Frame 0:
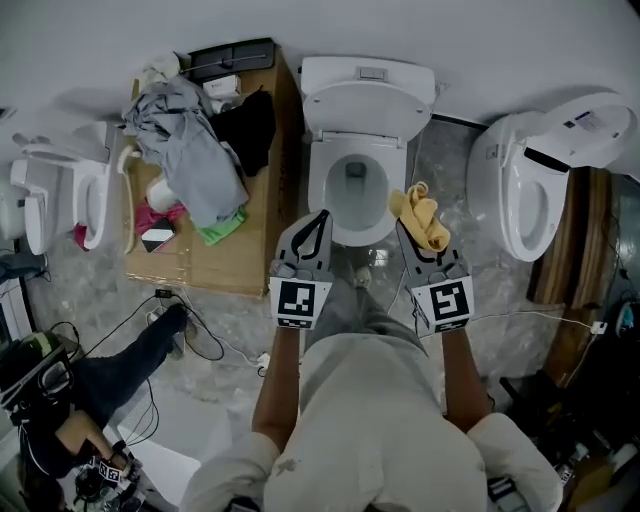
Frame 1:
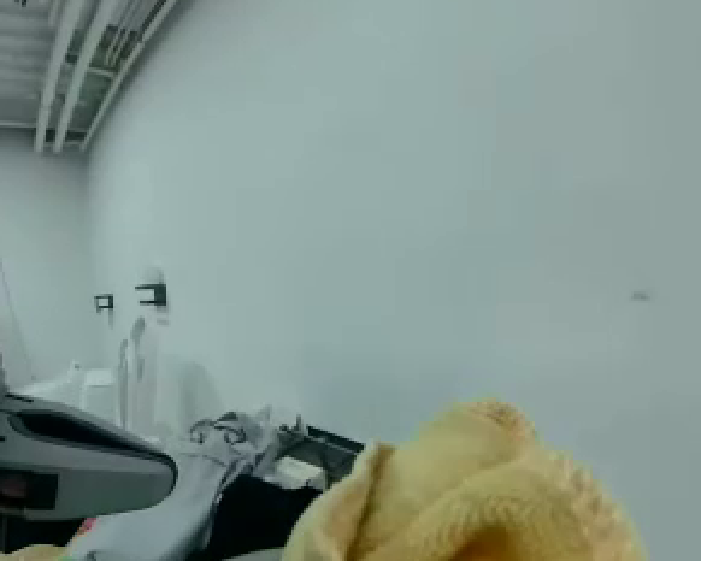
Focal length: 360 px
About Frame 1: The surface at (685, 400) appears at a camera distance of 34.9 cm.
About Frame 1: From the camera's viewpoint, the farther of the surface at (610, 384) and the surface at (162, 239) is the surface at (162, 239).
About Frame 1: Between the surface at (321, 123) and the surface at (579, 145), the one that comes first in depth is the surface at (579, 145).
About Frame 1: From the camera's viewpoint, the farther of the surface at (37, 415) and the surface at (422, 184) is the surface at (422, 184).
